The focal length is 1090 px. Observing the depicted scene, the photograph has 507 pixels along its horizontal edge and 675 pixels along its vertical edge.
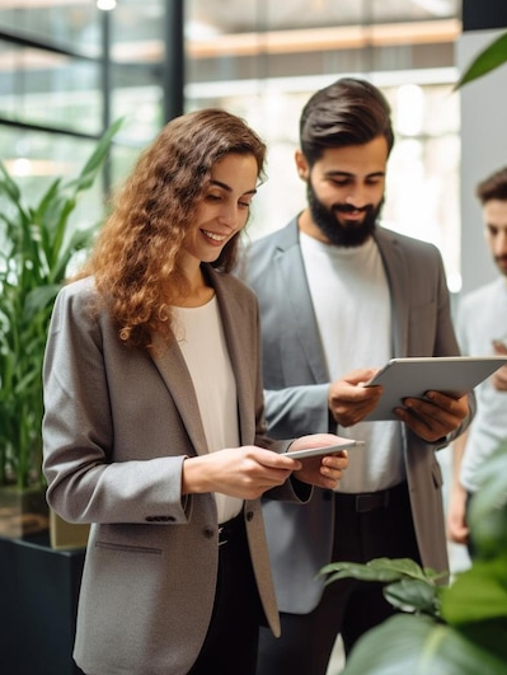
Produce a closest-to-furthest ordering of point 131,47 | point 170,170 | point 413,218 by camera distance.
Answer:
1. point 170,170
2. point 131,47
3. point 413,218

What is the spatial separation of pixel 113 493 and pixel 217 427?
0.24m

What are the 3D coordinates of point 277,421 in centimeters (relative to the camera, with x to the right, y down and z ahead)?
(5, 17, 214)

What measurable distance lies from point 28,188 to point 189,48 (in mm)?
6825

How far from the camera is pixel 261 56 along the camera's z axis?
10.8 metres

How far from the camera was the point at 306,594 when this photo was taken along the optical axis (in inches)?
82.1

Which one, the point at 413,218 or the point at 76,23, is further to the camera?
the point at 413,218

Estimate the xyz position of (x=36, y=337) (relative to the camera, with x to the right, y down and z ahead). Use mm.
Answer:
(-550, 0, 2758)

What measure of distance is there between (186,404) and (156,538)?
0.20m

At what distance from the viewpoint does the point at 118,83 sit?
209 inches

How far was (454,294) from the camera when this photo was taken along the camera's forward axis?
7866mm

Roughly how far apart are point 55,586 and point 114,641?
1.01 metres

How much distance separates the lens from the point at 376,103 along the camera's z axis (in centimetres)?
223

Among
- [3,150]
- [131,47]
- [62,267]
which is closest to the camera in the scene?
[62,267]

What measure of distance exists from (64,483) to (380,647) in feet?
2.85

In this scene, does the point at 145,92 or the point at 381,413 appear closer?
the point at 381,413

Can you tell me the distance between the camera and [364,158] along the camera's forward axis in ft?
7.11

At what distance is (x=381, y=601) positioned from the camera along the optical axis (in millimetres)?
2168

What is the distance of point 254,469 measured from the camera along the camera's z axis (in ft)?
5.04

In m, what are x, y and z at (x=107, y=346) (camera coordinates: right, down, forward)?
(-0.22, 0.01, 1.62)

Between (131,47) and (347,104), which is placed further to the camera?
(131,47)

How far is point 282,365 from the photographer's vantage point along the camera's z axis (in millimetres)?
2219

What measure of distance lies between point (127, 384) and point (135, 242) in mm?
234
